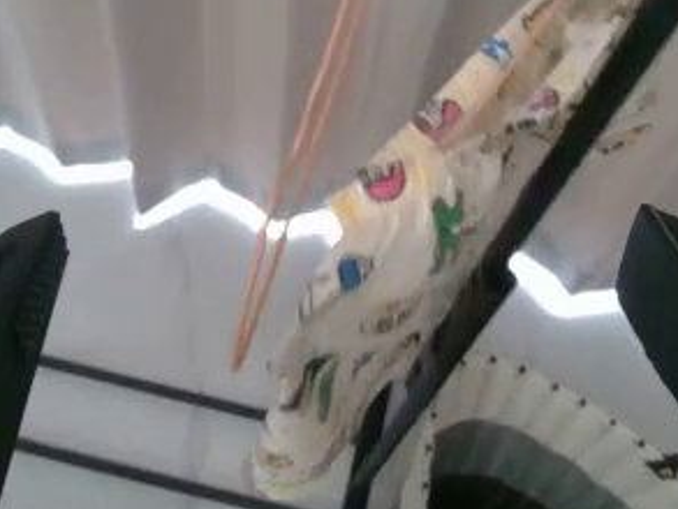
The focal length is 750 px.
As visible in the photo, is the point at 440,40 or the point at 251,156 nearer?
the point at 440,40

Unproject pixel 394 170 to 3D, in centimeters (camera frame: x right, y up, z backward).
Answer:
(2.7, 4.1, -36.6)

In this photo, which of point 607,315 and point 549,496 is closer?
point 549,496

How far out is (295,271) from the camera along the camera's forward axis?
1.352 metres

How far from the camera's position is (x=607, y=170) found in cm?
116.4

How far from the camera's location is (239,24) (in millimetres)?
1044

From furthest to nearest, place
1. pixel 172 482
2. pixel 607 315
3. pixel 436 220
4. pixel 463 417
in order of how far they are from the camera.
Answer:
pixel 607 315 → pixel 172 482 → pixel 463 417 → pixel 436 220

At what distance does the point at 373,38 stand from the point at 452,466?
0.595m

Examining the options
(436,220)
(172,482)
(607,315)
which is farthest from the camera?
(607,315)

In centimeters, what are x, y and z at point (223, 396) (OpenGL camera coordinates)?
(-19.1, -23.5, -123.2)

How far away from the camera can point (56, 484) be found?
1130 millimetres

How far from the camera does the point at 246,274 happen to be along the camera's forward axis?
134.0 cm

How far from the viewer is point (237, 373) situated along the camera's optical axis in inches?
49.34

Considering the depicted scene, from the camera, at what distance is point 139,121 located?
47.79 inches

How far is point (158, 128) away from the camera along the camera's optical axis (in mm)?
1237

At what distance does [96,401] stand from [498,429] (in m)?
0.640

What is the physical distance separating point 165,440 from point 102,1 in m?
0.677

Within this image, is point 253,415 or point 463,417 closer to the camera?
point 463,417

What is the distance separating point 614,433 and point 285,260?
2.219 ft

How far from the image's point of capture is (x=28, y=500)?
1.112m

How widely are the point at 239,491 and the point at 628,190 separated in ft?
2.513

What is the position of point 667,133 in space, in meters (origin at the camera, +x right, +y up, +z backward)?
(0.460, 0.171, -1.078)

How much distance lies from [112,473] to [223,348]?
10.55 inches
